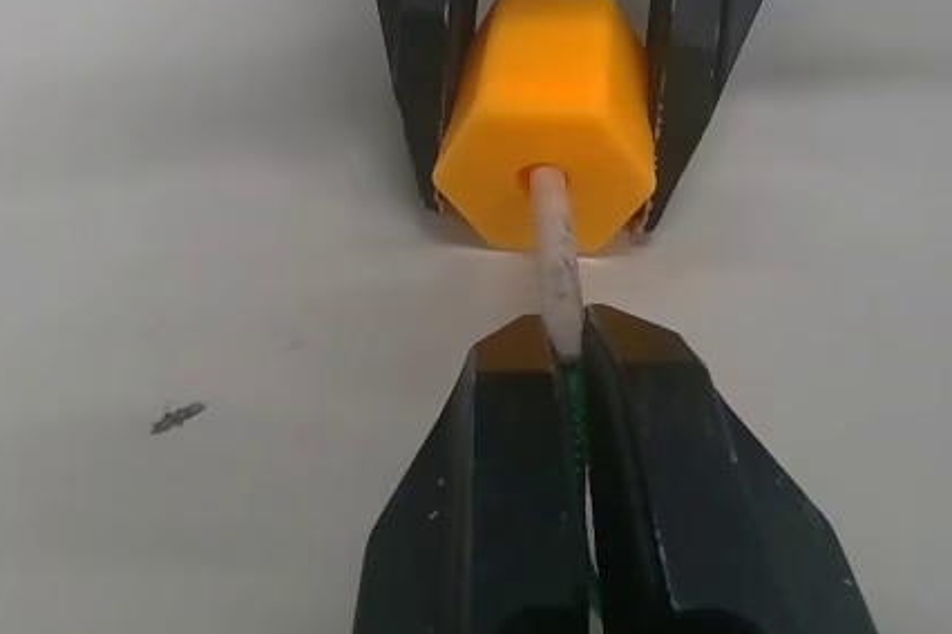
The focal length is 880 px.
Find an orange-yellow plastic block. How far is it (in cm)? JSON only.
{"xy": [555, 77], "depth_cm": 12.2}
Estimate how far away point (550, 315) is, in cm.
9.5
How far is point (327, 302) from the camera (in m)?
0.127
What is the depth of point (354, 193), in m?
0.140
